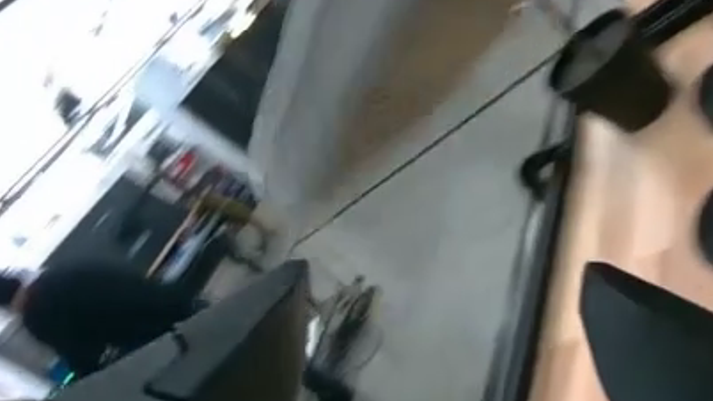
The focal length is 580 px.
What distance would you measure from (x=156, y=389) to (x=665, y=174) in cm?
60.6

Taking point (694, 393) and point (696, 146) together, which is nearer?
point (694, 393)

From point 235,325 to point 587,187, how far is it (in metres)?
0.66

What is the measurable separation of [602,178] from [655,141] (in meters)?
0.07

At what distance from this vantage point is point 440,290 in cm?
304.7

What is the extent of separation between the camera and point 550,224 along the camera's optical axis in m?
0.66

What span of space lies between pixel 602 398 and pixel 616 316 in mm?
436

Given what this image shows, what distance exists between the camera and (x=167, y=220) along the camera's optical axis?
3674 mm

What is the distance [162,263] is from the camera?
360.3 centimetres

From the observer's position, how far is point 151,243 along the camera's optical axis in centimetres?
358.7

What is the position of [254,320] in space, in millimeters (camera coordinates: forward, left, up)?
(80, 14, -16)

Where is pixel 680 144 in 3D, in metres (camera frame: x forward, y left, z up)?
(0.571, -0.336, 0.058)

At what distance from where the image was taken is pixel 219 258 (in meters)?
3.71

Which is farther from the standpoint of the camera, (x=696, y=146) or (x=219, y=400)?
(x=696, y=146)

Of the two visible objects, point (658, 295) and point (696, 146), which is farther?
point (696, 146)

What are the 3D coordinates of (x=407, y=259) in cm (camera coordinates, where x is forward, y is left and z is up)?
(367.6, -32.9, -37.8)

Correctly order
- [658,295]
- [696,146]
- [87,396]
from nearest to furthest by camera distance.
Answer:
[87,396]
[658,295]
[696,146]

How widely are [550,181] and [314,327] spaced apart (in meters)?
3.51

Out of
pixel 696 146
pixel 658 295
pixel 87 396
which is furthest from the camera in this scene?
pixel 696 146

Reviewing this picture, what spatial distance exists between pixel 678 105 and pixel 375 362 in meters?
2.74

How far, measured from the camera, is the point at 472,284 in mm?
2767

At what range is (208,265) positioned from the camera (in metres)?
3.66

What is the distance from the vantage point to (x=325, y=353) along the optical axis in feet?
12.59
